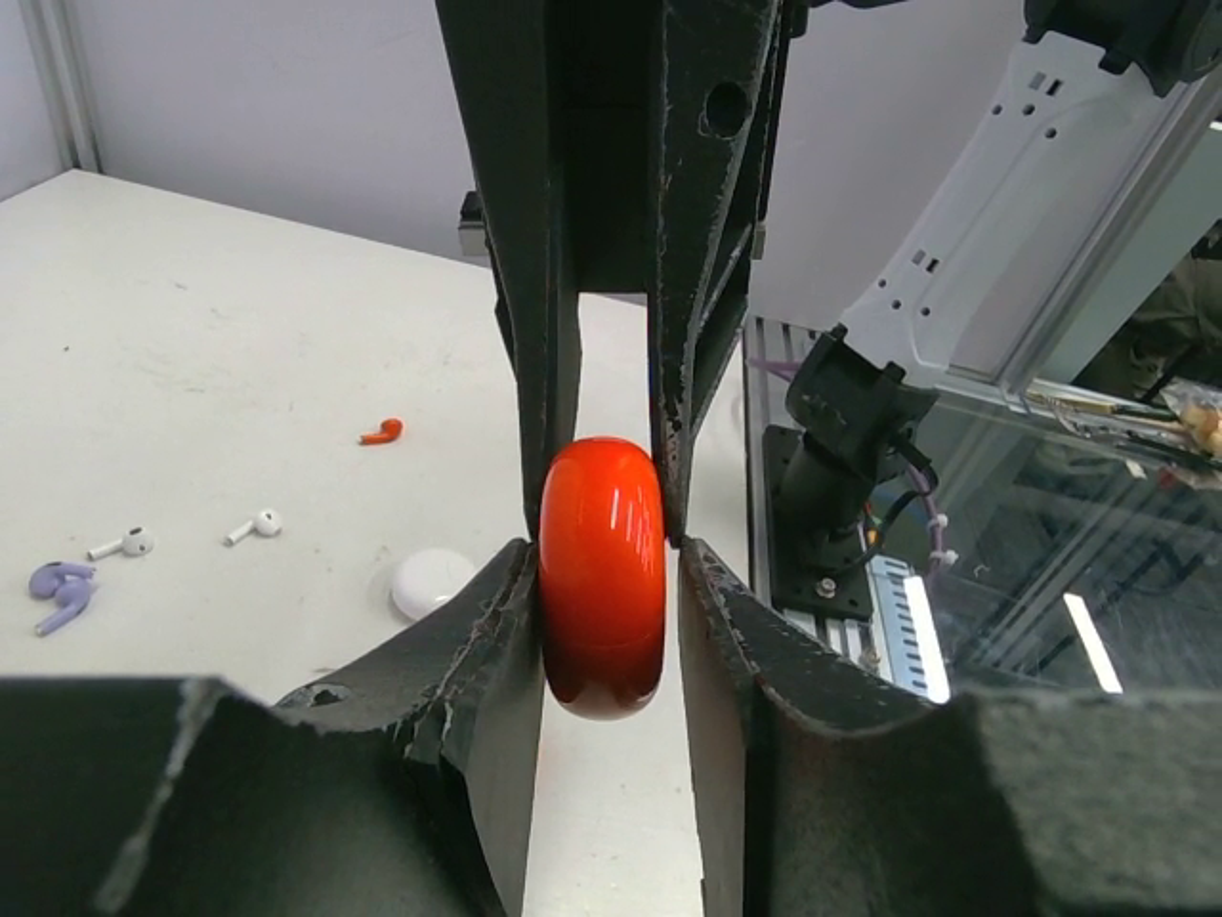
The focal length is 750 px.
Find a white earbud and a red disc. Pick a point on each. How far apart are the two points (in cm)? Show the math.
White earbud: pixel (264, 524), depth ≈ 44.8 cm
Red disc: pixel (600, 524), depth ≈ 11.4 cm
Difference in the image plane ≈ 20.9 cm
Depth difference = 44.8 − 11.4 = 33.4 cm
Distance = √(difference in the image plane² + depth difference²) = √(20.9² + 33.4²) = 39.4 cm
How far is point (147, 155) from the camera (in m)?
0.777
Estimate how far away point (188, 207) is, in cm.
73.9
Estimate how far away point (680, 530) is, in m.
0.147
